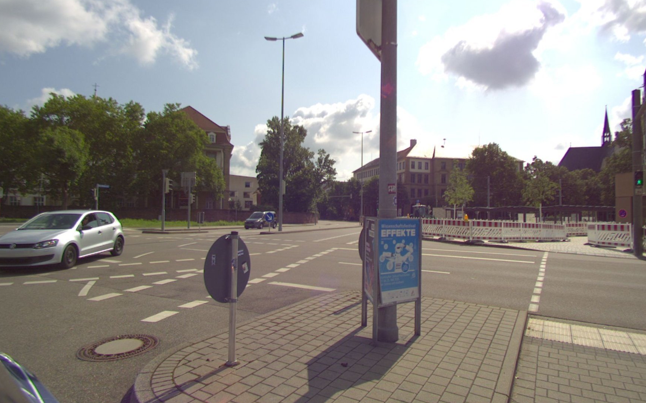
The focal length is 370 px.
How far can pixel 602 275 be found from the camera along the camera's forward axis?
8.58 meters

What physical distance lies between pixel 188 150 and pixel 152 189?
10.9 meters

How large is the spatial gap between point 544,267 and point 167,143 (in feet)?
190

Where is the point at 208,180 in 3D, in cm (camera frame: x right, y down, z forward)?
(-1912, -346, 6228)

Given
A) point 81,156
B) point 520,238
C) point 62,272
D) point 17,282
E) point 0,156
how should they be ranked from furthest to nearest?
point 0,156 → point 81,156 → point 520,238 → point 62,272 → point 17,282

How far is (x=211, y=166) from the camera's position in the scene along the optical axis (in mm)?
62888

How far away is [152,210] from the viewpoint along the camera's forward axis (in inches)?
2375

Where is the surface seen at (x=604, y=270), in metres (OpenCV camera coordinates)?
(7.13, 1.71, 9.38)

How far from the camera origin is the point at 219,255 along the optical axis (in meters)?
12.0

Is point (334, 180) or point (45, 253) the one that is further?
point (334, 180)

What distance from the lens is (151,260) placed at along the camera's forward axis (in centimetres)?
1092

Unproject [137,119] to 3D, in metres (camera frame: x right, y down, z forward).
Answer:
(-29.94, -12.92, 60.13)

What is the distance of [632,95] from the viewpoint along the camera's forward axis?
1419 centimetres

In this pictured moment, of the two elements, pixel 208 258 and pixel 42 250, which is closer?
pixel 42 250

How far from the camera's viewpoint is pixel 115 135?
59.2 metres

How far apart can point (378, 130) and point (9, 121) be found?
2676 inches

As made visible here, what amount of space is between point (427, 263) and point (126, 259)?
345 inches

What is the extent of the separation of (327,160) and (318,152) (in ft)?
8.83

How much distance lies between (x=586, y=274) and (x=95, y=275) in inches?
446

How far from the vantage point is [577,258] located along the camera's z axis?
12.0m

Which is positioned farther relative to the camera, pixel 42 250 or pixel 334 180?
pixel 334 180

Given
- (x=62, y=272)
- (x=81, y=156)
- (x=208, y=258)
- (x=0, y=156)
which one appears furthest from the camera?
(x=0, y=156)

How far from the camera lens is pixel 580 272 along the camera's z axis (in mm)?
8776
